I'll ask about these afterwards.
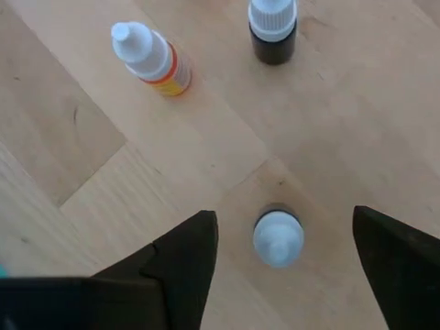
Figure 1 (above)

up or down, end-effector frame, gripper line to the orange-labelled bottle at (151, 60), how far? up: 2.1 in
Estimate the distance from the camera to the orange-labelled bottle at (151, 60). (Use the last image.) approximately 4.0 in
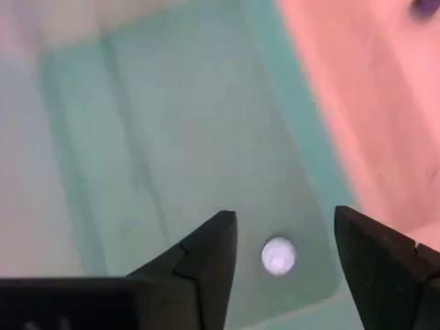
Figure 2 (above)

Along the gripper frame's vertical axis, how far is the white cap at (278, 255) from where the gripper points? down: 1.8 in
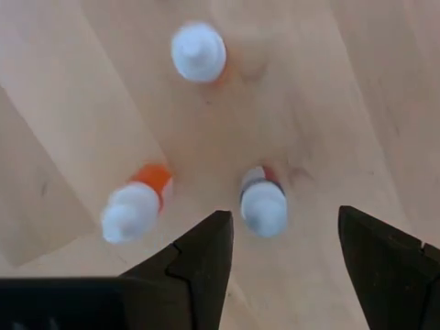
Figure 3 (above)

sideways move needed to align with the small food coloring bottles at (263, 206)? left: 0.3 in
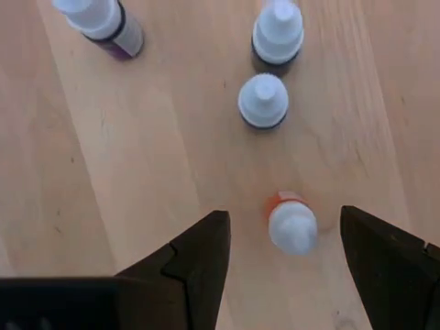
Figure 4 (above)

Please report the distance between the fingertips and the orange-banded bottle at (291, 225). approximately 0.6 in
